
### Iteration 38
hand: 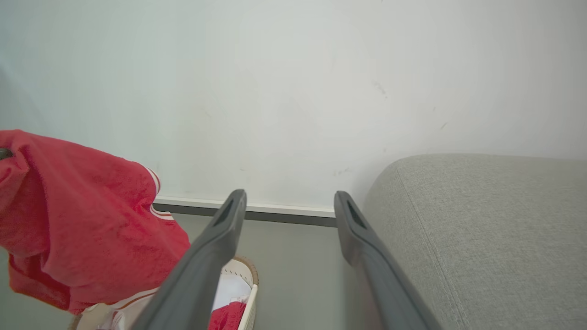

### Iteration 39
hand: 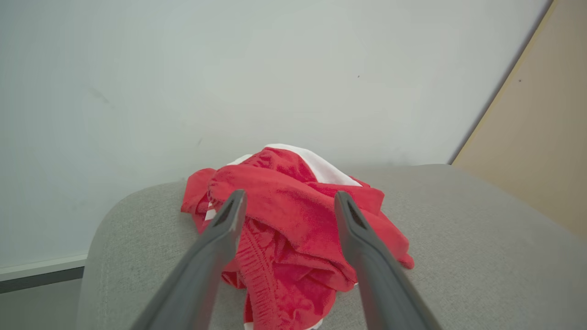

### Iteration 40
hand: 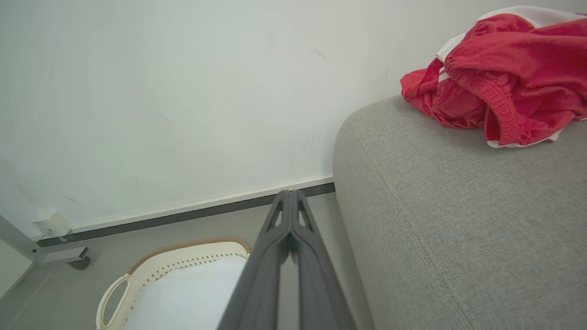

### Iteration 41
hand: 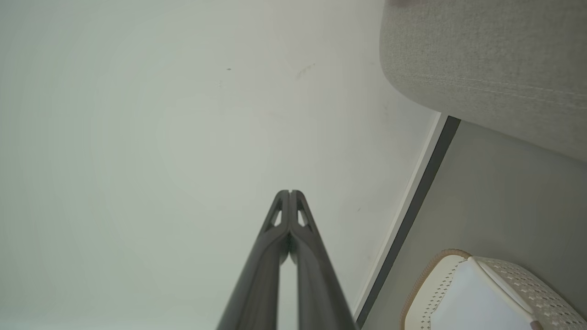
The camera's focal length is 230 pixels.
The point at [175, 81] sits 48.2 centimetres from the camera.
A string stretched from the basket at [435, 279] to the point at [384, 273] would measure 36.8 centimetres.
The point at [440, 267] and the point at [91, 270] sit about 98.8 centimetres from each other.
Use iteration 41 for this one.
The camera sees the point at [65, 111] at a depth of 48.6 centimetres.
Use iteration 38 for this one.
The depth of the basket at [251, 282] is 43.8 centimetres.
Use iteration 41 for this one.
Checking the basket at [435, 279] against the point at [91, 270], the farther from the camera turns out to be the point at [91, 270].
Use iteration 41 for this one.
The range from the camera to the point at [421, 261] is 66.5 centimetres.
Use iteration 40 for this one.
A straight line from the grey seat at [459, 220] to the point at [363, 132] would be 22.1 centimetres long.
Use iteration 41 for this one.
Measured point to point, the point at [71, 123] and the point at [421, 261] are 99.5 centimetres apart.
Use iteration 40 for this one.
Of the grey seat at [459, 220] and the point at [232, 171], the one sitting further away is the point at [232, 171].
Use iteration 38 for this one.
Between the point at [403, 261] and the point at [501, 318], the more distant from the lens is the point at [403, 261].
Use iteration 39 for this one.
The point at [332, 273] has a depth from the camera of 16.7 centimetres.
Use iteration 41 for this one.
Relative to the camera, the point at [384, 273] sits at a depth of 78.0 centimetres.
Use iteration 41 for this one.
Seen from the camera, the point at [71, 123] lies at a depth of 50.0 centimetres.
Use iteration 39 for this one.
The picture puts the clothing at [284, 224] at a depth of 14.6 centimetres.
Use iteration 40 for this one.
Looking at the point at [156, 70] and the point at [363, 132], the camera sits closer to the point at [363, 132].
